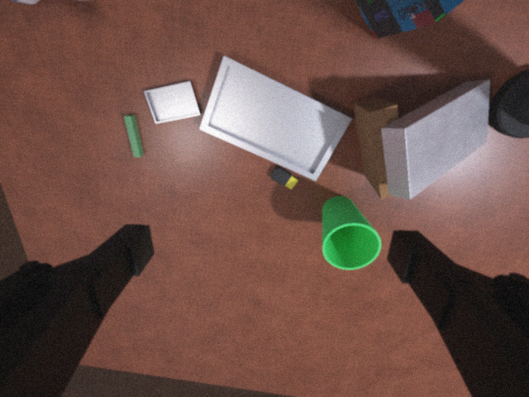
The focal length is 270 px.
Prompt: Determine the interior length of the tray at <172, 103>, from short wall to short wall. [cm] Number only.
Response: 6.9

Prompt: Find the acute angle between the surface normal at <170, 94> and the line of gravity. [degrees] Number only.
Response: 0

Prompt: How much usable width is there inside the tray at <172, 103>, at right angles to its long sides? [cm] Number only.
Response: 4.3

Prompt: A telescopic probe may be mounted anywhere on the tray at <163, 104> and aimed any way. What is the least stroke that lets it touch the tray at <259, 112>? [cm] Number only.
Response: 0.8

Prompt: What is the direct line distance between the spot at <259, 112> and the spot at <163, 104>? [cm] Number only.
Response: 14.9

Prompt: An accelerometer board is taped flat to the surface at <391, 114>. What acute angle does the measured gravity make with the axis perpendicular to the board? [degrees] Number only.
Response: 0

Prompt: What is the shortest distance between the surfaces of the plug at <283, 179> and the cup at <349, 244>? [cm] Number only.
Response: 6.4

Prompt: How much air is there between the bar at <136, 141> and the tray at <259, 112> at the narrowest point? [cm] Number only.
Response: 10.7

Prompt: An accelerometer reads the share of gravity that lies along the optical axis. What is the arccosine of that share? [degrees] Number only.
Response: 27

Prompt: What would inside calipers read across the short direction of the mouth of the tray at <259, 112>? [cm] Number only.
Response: 8.9

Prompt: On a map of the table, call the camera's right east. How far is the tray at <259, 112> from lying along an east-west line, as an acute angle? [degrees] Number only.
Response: 24

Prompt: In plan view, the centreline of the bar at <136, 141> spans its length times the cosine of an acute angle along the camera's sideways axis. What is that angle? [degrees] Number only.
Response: 89

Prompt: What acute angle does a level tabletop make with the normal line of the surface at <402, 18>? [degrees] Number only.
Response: 0

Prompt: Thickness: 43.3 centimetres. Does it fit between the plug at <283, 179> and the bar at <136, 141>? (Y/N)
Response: N.

